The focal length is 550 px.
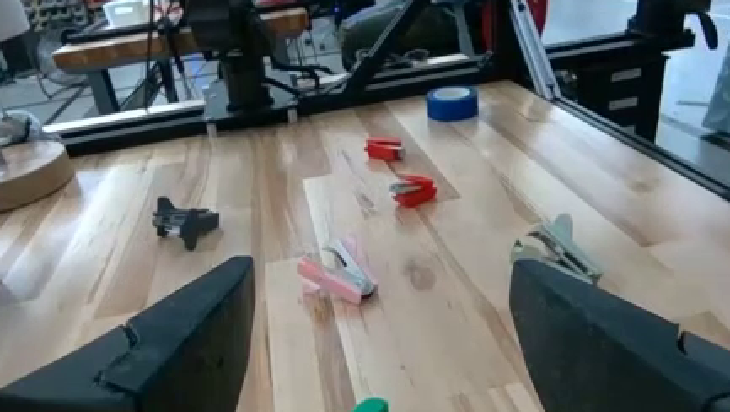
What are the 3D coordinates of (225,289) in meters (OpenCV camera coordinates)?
(-0.023, 0.014, 0.088)

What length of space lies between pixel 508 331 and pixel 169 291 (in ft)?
0.82

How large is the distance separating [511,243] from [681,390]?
364 mm

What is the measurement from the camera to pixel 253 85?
0.73 metres

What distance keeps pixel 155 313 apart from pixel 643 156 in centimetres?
53.9

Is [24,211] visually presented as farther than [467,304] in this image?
Yes

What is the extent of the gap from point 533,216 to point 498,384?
186 millimetres

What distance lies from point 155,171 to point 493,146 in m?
0.39

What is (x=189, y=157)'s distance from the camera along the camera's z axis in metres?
0.66

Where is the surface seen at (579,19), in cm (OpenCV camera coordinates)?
(120.5, -105.2, 310.7)

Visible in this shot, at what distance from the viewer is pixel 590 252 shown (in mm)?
401

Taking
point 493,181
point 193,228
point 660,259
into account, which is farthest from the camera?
point 493,181

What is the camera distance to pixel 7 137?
663 mm

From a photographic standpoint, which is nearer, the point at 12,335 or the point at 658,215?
the point at 12,335

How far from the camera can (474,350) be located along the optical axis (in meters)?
0.33

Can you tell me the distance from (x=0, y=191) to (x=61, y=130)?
0.21m

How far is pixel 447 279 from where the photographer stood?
1.278 feet

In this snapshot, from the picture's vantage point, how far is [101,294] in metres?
0.42

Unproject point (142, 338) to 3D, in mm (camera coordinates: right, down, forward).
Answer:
(-29, 17, 71)

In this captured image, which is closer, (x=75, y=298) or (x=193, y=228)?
(x=75, y=298)

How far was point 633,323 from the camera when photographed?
79 millimetres

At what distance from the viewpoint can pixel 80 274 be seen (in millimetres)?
450

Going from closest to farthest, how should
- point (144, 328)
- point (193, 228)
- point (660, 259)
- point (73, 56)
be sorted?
1. point (144, 328)
2. point (660, 259)
3. point (193, 228)
4. point (73, 56)
